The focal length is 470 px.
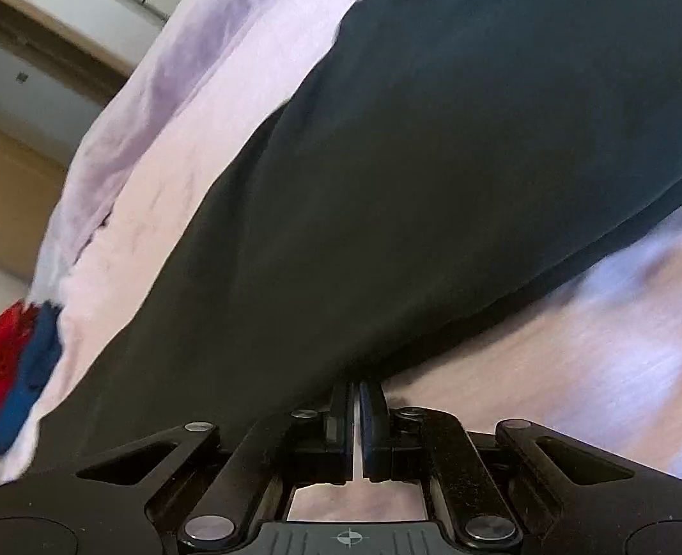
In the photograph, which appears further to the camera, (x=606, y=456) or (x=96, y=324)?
(x=96, y=324)

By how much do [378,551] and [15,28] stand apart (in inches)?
123.25

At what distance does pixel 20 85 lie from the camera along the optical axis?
88.18 inches

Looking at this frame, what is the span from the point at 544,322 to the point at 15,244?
7.016 feet

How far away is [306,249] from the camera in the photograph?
0.24 meters

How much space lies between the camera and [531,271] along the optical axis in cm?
15.8

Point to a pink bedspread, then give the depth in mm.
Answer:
(638, 332), 130 mm

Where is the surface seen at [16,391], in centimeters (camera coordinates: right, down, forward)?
(-57.0, 20.0, 67.9)

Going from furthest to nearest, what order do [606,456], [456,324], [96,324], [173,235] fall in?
[96,324] > [173,235] > [456,324] > [606,456]

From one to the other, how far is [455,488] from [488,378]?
101 mm

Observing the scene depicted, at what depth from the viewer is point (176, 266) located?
0.33 m

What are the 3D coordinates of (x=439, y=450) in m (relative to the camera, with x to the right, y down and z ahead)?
(0.018, 0.032, 0.082)

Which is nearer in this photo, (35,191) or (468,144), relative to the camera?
(468,144)

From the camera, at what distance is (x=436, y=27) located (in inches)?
8.93

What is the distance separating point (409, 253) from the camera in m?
0.19

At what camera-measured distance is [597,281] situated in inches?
5.88

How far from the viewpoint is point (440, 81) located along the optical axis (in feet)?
0.68

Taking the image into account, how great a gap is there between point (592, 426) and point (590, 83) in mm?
123
